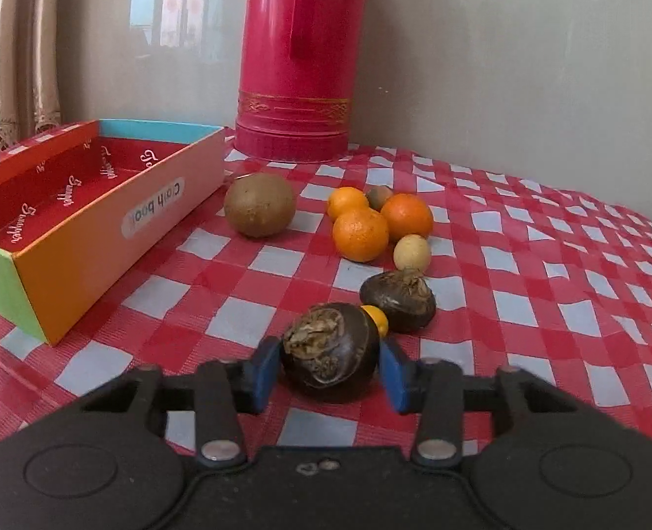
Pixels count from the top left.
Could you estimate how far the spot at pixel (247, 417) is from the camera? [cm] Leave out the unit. 14.3
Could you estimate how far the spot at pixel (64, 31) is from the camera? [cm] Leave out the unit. 49.6
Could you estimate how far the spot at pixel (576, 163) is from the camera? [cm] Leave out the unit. 46.8
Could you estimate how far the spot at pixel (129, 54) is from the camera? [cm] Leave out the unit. 51.4
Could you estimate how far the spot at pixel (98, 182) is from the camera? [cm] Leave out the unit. 32.0
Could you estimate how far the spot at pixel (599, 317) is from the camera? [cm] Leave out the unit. 21.3
